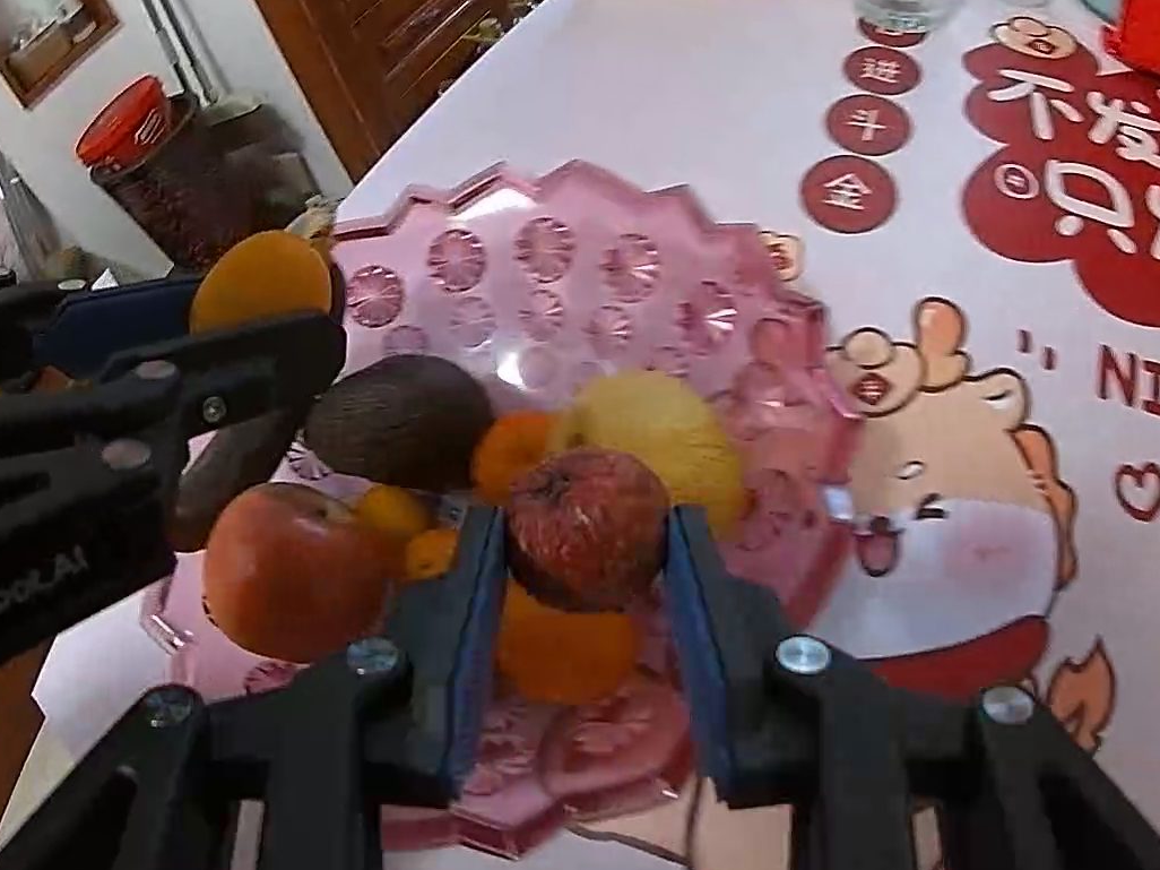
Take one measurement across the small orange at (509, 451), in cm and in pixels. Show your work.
Physical size ≈ 3.9 cm
Endpoints: (476, 492), (541, 413)
Size in pixels = √((541 - 476)² + (492 - 413)²) = 102 px
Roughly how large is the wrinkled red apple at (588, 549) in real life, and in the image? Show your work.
Physical size ≈ 2.8 cm
Endpoints: (588, 448), (588, 610)
Size in pixels = 610 - 448 = 162 px
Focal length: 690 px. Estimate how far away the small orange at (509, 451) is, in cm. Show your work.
Distance = focal length × physical size / size in pixels = 690 × 3.9 / 102 = 26.4 cm
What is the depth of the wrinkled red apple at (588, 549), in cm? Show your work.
Distance = focal length × physical size / size in pixels = 690 × 2.8 / 162 = 11.9 cm
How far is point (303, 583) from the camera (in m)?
0.208
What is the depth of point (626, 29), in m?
0.507
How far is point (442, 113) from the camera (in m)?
0.487
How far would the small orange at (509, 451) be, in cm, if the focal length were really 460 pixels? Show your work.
Distance = focal length × physical size / size in pixels = 460 × 3.9 / 102 = 17.6 cm
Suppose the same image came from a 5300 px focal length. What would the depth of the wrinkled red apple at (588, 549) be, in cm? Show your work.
Distance = focal length × physical size / size in pixels = 5300 × 2.8 / 162 = 91.6 cm
